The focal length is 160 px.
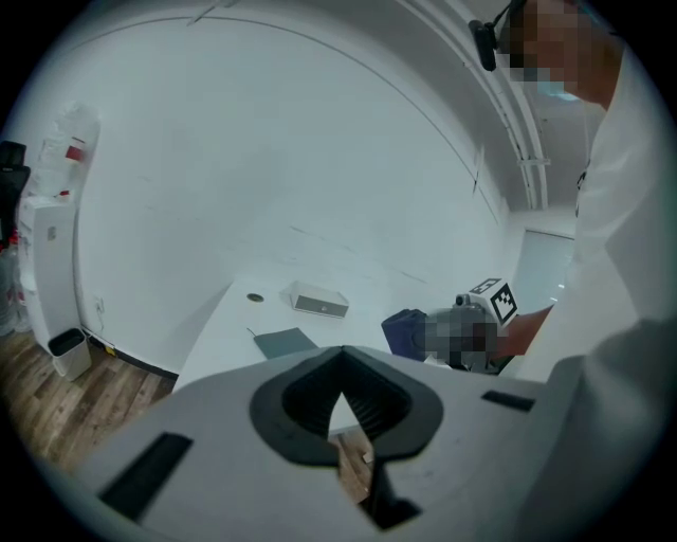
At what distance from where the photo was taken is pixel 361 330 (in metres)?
0.70

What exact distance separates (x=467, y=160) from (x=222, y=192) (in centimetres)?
184.8

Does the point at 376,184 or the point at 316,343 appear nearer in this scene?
the point at 316,343

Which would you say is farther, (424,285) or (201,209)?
(424,285)

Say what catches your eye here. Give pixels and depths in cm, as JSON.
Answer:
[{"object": "notebook", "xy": [285, 341], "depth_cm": 41.2}]

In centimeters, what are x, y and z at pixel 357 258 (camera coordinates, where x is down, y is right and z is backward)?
(-5.3, 9.8, -88.5)

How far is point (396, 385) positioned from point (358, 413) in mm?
45

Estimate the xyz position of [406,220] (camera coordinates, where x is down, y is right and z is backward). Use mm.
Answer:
(-301, 425, -943)

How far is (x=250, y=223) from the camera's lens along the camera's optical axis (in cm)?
64.3

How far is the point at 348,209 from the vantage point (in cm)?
79.7

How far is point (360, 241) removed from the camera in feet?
2.84

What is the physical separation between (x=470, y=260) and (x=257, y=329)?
5.925 feet

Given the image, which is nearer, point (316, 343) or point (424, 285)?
point (316, 343)

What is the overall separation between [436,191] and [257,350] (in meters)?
1.34

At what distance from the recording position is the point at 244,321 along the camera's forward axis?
433 mm

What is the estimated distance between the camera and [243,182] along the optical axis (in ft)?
1.93

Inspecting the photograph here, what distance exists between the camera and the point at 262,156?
23.19 inches

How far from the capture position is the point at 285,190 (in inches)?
26.21
